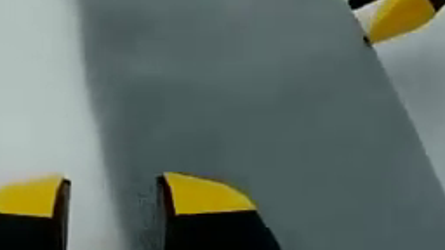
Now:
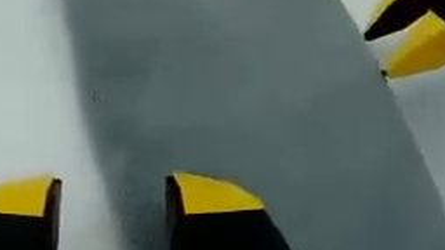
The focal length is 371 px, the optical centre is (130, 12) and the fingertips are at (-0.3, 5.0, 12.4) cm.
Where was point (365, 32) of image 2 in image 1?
[350, 2]
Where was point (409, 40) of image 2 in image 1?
[386, 4]
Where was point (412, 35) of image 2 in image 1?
[390, 0]
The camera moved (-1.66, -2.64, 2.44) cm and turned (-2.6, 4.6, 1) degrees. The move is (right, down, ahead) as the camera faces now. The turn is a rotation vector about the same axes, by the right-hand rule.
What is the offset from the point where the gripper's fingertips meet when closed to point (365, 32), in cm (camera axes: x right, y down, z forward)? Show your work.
Same point in image 1: (350, 2)
Lens distortion: too large to triangulate
Depth by eye ~ 21.9 cm
Right of the camera ~ 16.3 cm
Down from the camera ~ 1.3 cm
From the fingertips = (right, down, depth) - fingertips = (16.3, 1.3, 21.9) - (-0.3, 5.0, 12.4) = (16.6, -3.7, 9.5) cm
Between the fingers? no
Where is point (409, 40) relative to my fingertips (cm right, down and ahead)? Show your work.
Same point in image 1: (386, 4)
Lens distortion: too large to triangulate
Depth by eye ~ 16.7 cm
Right of the camera ~ 16.0 cm
Down from the camera ~ 1.6 cm
From the fingertips = (right, down, depth) - fingertips = (16.0, 1.6, 16.7) - (-0.3, 5.0, 12.4) = (16.3, -3.4, 4.3) cm
Between the fingers? no
